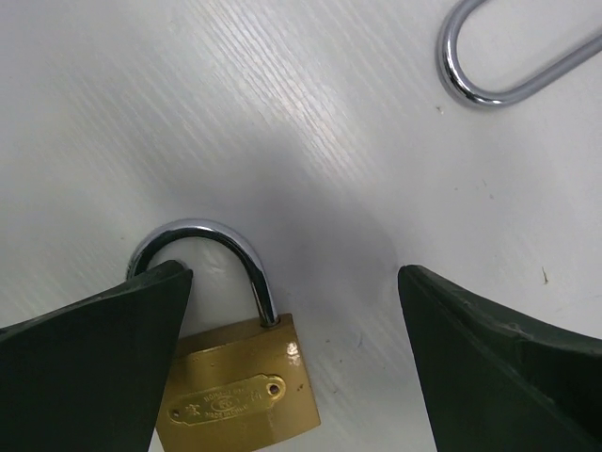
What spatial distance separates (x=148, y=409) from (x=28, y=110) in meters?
0.114

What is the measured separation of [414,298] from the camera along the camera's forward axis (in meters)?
0.131

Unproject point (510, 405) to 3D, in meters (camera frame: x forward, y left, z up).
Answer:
(0.074, -0.043, -0.037)

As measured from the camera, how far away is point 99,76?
134mm

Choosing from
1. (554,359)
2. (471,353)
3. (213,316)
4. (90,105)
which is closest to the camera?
(554,359)

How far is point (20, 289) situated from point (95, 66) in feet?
0.306

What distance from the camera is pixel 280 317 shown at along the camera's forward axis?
6.06 inches

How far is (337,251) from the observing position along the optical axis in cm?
15.5

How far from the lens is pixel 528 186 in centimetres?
15.6

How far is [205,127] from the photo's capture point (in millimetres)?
141

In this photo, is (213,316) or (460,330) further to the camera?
(213,316)

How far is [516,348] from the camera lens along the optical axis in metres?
0.072

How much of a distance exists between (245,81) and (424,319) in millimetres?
106

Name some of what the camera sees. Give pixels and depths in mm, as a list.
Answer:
- shut brass padlock (235,395): 147 mm
- steel shackle (201,229): 146 mm

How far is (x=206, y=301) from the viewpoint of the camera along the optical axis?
0.507 feet

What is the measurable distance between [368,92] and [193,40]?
0.068m

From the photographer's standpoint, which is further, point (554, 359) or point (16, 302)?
point (16, 302)

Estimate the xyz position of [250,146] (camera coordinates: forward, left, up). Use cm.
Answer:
(14.4, 1.9, 3.0)
